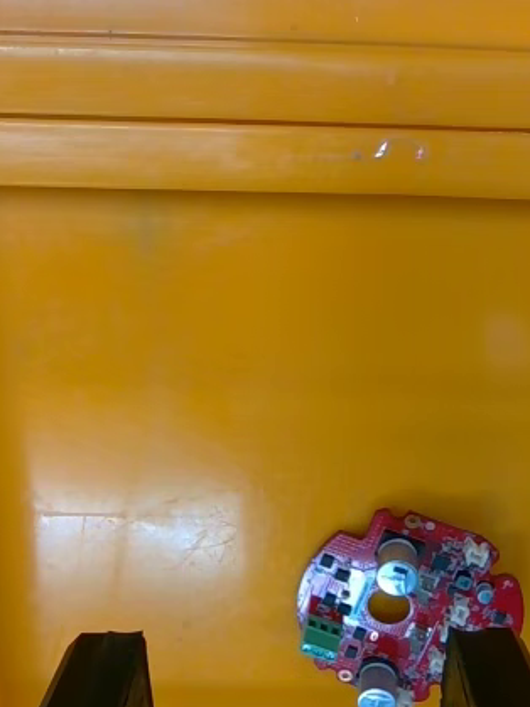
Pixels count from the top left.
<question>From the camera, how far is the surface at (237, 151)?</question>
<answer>151 millimetres</answer>
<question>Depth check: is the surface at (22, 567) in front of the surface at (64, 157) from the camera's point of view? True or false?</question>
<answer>False</answer>
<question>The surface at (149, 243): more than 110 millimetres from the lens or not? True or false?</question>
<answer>True</answer>
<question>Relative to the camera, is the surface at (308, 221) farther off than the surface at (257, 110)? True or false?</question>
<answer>True</answer>
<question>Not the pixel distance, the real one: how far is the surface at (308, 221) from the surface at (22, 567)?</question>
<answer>187 millimetres</answer>
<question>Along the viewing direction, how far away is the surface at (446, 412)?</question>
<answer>247 millimetres</answer>
